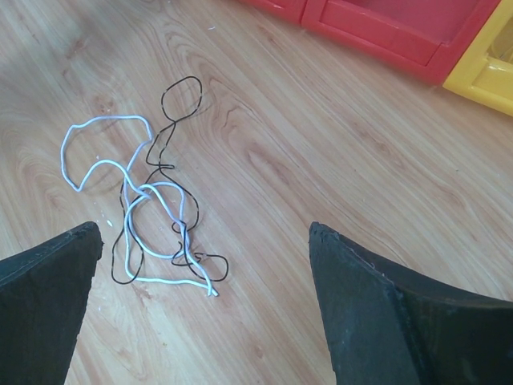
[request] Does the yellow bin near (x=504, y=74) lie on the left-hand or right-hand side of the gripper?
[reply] right
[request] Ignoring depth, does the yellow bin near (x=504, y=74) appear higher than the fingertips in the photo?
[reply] yes
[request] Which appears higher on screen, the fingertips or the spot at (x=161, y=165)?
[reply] the spot at (x=161, y=165)
